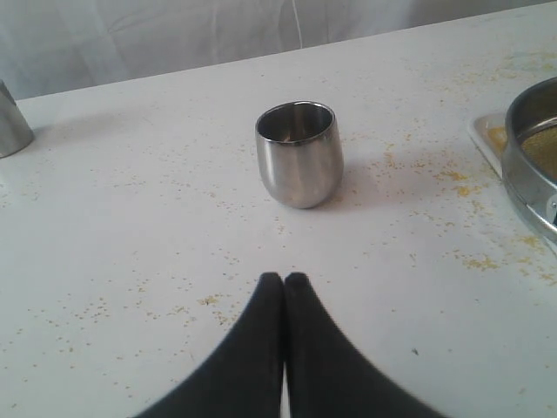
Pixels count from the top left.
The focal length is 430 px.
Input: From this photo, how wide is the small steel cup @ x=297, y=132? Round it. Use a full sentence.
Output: To grasp the small steel cup @ x=297, y=132, the gripper must open about 7 centimetres.
